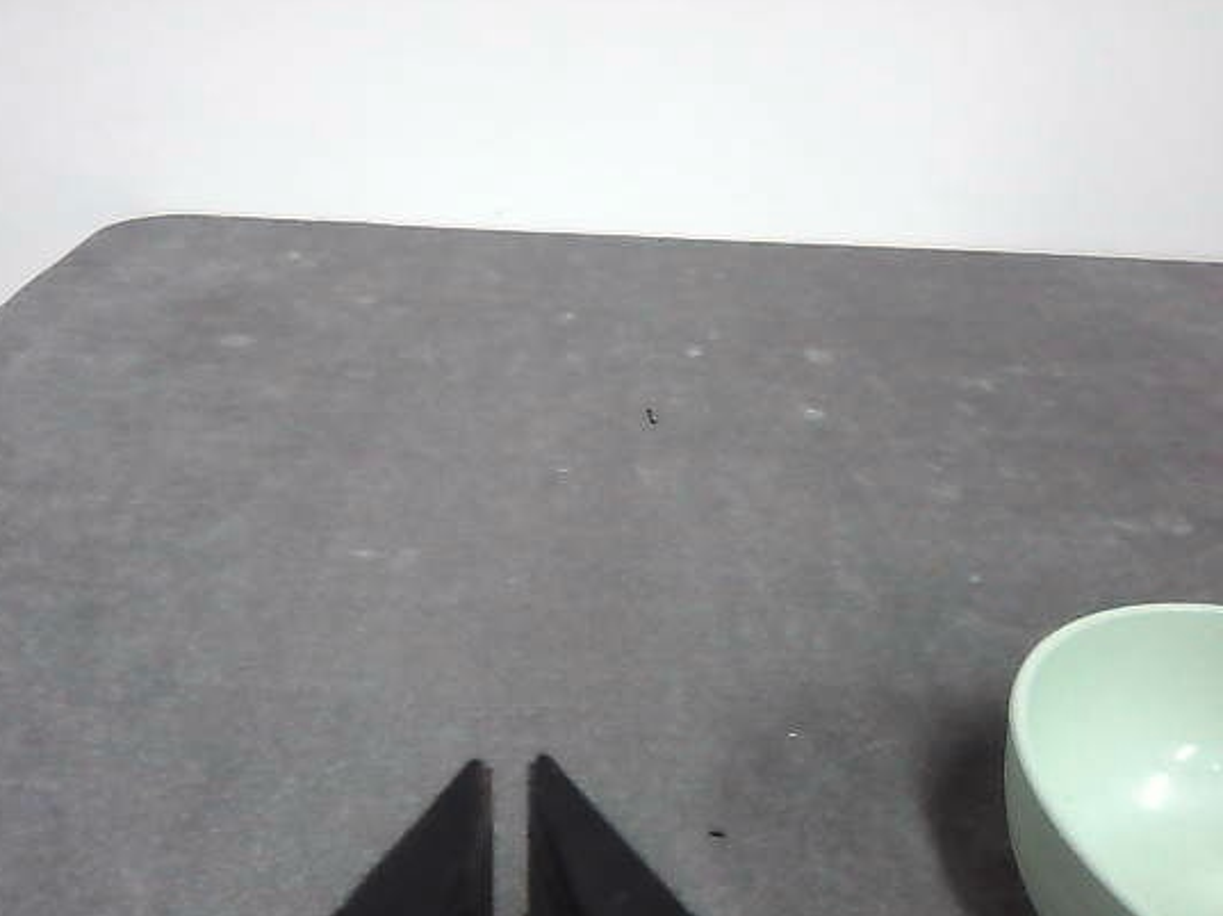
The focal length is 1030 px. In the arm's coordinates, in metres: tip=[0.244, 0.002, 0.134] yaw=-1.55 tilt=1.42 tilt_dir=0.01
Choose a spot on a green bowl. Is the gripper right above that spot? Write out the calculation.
Green bowl: pixel (1133, 814)
Spot straight below the gripper: below the image
Gap right in the image: about 0.165 m
Gap up in the image: about 0.110 m
Image right, in the arm's axes = (cos(yaw), sin(yaw)) = (cos(-1.55), sin(-1.55)) = (0.021, -1.000)
Image up, in the arm's axes = (-sin(yaw), cos(yaw)) = (1.000, 0.021)
Move = gap right * image right + gap up * image up = 0.165 * (0.021, -1.000) + 0.110 * (1.000, 0.021) = (0.113, -0.163) m
Goal = tip + move = (0.244, 0.002) + (0.113, -0.163) = (0.357, -0.161) m
Length of the move = sqrt(0.113^2 + (-0.163)^2) = 0.198 m
Lined up (within 0.02 m)? 0.198 >= 0.02, so no
